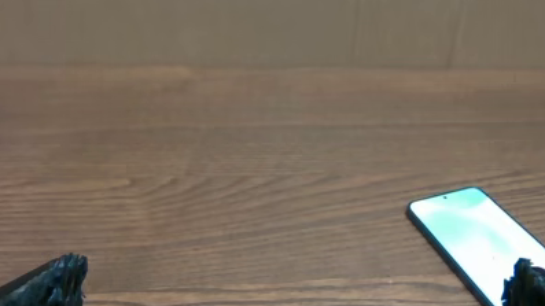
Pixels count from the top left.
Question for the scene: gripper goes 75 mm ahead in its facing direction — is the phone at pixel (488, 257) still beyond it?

yes

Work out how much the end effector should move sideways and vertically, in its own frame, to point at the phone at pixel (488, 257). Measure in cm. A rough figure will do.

right 13, down 15

